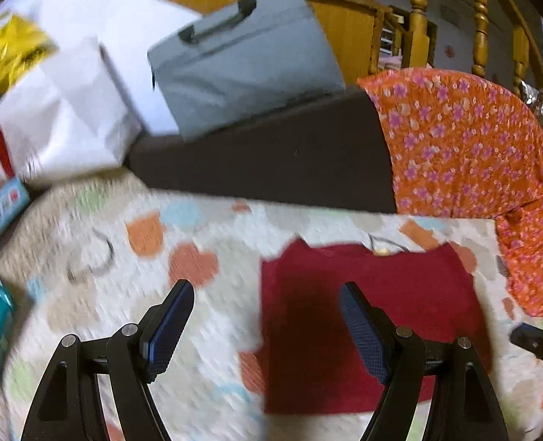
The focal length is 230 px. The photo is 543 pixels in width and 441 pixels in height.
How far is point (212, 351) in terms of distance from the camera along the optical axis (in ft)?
0.85

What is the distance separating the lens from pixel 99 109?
0.36 m

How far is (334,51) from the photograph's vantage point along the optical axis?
40.2 centimetres

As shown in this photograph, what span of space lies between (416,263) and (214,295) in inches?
13.39

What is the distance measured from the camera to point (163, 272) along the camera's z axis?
329 mm

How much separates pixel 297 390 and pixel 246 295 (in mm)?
155

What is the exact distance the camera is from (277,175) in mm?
470

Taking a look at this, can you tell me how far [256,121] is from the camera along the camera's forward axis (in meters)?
0.43

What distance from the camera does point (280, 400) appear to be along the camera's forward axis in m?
0.21

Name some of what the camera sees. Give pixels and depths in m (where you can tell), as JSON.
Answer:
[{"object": "dark panel", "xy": [269, 158], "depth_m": 0.453}, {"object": "grey case", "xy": [238, 56], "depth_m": 0.363}, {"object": "yellow bag", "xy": [2, 53]}, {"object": "white bag", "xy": [50, 121]}]

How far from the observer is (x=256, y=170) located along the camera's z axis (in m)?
0.47

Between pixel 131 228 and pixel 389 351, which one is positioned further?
pixel 131 228

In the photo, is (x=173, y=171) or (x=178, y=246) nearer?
(x=178, y=246)

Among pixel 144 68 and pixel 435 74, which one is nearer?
pixel 435 74

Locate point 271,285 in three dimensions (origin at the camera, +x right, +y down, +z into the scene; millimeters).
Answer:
(0, 92, 322)

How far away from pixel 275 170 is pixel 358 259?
0.781 ft

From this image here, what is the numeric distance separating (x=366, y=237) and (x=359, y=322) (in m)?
0.36

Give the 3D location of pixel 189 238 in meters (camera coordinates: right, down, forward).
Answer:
(-0.141, 0.031, 0.382)
